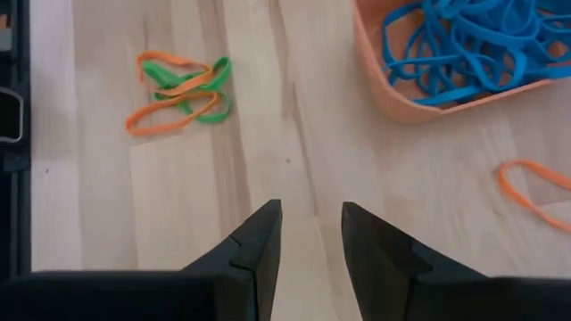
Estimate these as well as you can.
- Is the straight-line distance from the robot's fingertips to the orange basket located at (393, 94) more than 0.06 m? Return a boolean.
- True
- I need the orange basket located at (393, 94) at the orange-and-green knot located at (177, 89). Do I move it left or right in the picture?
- Left.
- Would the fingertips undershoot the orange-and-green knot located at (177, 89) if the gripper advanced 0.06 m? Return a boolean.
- True
